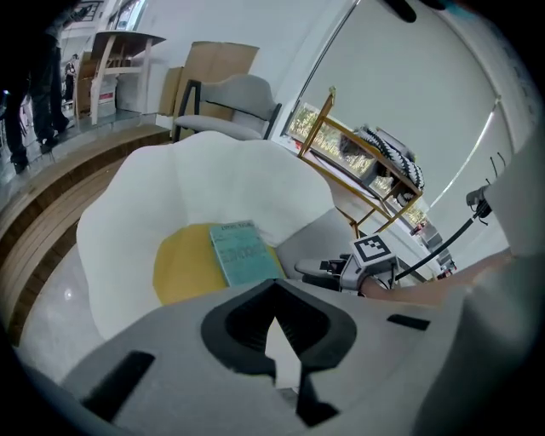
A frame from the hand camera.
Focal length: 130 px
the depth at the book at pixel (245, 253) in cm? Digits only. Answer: 38.5
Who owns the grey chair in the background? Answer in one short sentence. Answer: The photo can't tell us who owns it.
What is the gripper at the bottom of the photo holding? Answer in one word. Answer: Nothing
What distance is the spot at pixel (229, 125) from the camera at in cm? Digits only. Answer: 56.5
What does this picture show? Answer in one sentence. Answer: A wide-angle gripper camera view shows a white, petal-shaped seat with a teal book on a round yellow area, with a grey chair, cardboard and a gold-framed rack in the background.
